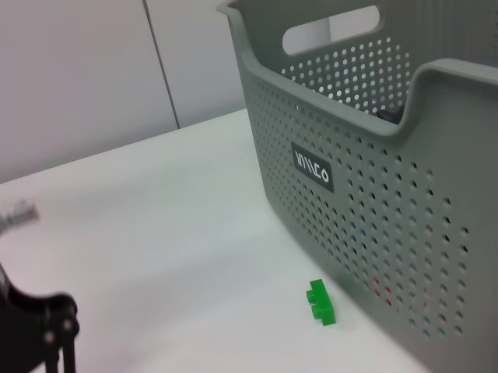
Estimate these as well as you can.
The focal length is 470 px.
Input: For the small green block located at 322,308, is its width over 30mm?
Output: nope
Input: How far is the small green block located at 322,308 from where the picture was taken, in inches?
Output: The camera is 12.8in from the small green block located at 322,308.
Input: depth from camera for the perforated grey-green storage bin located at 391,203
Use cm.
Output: Looks like 24.3cm.
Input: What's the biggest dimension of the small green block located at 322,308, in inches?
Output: 1.3in or so.
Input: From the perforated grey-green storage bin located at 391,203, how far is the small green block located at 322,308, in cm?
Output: It comes to 11.4cm.
